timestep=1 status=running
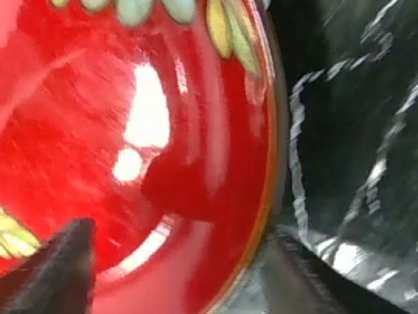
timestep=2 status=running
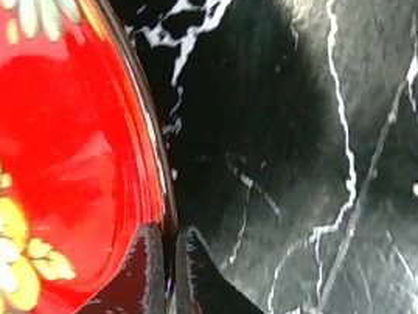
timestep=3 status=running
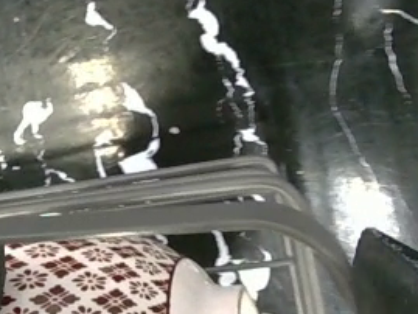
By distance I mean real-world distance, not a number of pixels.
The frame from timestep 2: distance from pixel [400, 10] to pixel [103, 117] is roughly 3 inches
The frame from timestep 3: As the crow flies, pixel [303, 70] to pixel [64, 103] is 4 inches.
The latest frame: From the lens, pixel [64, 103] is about 9 inches away.
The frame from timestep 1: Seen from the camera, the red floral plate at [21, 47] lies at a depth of 6 inches.
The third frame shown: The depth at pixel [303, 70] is 9 inches.
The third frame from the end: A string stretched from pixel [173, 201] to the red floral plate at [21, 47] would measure 2 inches.
